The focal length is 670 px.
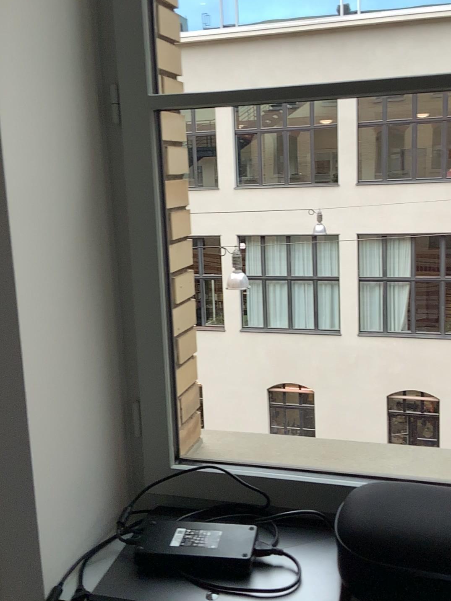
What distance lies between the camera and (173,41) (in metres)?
1.44

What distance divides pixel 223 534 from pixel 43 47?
0.86m

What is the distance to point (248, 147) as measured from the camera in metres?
4.28

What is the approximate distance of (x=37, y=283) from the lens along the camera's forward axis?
106cm

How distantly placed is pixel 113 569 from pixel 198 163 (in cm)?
286

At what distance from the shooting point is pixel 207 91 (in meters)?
1.14

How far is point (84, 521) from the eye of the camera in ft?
4.02

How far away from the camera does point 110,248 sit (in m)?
1.27

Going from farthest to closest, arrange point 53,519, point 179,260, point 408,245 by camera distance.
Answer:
point 408,245
point 179,260
point 53,519

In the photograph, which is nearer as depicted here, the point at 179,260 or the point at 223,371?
the point at 179,260

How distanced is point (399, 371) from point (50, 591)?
69.9 inches

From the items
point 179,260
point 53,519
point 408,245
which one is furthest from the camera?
point 408,245

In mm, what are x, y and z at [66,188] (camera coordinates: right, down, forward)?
(-269, -189, 1128)

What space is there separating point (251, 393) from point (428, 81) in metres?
1.60

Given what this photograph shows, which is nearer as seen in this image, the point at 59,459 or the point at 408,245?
the point at 59,459

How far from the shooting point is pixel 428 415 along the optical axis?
1967 mm

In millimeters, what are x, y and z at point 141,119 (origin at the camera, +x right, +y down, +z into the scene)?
(-151, -327, 1197)

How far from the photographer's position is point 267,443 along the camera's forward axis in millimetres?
1532

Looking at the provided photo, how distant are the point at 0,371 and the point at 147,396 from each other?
1.11 feet

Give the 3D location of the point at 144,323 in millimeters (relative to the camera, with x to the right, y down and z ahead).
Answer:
(-153, 44, 1280)

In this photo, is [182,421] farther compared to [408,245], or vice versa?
[408,245]

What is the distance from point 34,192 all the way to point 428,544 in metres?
0.79

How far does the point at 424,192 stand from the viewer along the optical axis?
2.35 meters
